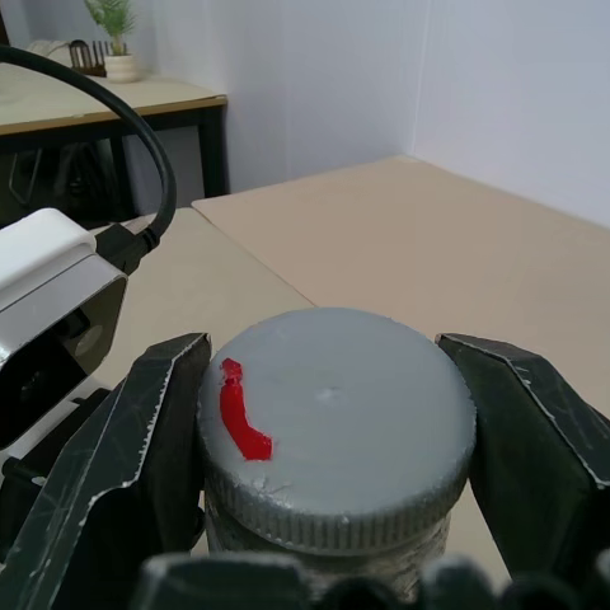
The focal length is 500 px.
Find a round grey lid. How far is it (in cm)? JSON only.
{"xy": [362, 407], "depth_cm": 7.9}
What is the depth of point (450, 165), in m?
0.77
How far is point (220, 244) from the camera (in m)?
0.58
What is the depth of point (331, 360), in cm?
8.7
